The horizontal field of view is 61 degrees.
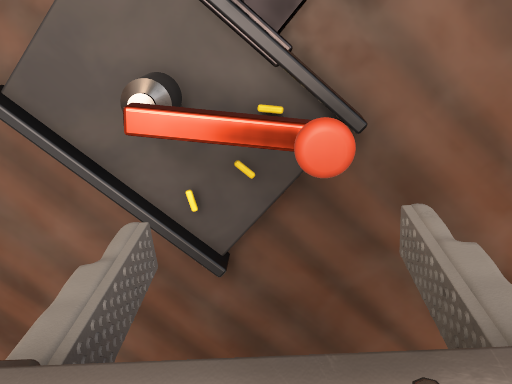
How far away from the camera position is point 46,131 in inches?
9.70

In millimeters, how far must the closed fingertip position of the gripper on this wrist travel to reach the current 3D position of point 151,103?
95

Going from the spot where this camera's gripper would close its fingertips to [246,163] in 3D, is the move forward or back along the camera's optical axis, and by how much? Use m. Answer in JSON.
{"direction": "forward", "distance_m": 0.090}

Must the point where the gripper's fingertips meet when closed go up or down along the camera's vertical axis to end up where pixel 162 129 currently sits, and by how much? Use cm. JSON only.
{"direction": "up", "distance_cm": 4.3}

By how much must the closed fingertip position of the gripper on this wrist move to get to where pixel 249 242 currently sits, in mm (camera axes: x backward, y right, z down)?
(-120, -11, 16)

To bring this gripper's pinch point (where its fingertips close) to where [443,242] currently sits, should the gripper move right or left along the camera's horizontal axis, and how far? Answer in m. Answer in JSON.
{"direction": "right", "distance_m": 0.048}

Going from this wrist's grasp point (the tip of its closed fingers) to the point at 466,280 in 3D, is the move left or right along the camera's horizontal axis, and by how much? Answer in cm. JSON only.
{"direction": "right", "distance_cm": 4.6}

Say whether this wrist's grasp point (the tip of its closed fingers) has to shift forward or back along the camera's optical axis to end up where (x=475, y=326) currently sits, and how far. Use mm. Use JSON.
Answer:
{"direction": "back", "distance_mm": 66}

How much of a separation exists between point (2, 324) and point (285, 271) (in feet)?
0.69

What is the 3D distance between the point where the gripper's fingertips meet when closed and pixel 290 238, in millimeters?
119

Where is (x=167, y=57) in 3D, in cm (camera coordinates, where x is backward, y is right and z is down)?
(-23.3, -4.7, -7.2)

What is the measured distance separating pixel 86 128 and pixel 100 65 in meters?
0.04

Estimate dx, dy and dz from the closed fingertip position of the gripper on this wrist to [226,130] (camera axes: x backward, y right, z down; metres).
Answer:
(-0.022, -0.019, -0.043)

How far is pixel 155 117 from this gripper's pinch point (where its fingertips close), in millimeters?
72

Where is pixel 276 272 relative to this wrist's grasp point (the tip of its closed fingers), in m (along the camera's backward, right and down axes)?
(-0.127, 0.007, 0.037)

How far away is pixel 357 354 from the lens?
0.239 feet

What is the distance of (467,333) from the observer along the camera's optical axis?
10.2cm

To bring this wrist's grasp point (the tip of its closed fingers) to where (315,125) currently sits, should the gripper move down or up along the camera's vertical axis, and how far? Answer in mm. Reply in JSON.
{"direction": "up", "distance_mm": 42}

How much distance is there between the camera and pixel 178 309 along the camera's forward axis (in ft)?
1.00

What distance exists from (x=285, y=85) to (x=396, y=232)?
0.12m
